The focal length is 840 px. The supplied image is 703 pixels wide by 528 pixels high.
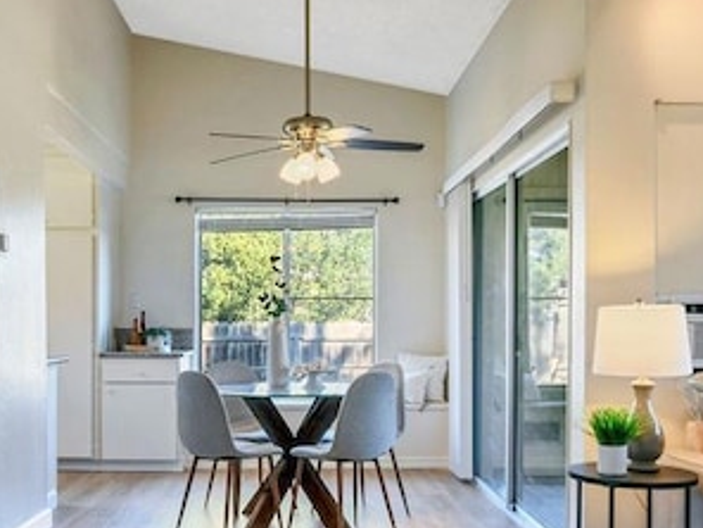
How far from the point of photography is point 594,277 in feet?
12.2

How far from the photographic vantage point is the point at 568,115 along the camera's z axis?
12.9 feet

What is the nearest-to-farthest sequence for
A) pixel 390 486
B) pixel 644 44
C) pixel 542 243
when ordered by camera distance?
pixel 644 44 < pixel 542 243 < pixel 390 486

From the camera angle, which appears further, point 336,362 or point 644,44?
point 336,362

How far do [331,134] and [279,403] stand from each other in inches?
56.4

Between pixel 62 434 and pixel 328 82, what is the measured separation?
135 inches

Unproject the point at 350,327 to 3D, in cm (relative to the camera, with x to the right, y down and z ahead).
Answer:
(-2, 52, 684)

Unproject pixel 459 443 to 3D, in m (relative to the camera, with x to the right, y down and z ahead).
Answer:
(0.76, 1.28, 6.01)

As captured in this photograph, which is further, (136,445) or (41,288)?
(136,445)

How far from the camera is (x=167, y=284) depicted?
6.65m

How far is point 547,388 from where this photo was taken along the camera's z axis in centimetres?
455

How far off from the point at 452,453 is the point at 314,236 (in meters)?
2.04

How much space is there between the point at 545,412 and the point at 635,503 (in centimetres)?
98

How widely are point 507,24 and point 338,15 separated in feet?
3.82

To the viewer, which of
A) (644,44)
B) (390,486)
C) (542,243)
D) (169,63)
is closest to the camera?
(644,44)

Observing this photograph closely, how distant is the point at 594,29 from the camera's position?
12.2 feet

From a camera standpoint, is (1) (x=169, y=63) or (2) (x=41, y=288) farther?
(1) (x=169, y=63)

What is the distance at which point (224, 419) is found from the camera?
13.8 feet

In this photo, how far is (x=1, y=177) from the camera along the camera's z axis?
370cm

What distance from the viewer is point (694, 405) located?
3.74m

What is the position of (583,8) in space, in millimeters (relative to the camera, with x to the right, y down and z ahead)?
(986, -1097, 3757)

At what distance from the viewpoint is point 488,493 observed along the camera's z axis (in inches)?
214

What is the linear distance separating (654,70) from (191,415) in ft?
8.88
